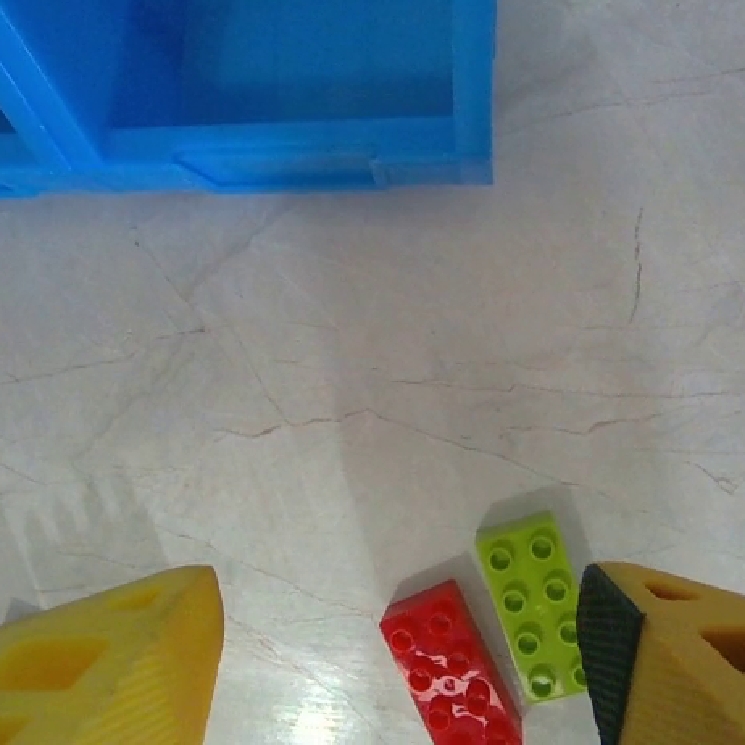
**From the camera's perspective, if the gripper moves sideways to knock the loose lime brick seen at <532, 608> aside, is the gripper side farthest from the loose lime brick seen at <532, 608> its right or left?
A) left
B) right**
A

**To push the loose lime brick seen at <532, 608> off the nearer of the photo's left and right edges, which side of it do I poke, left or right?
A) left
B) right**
A

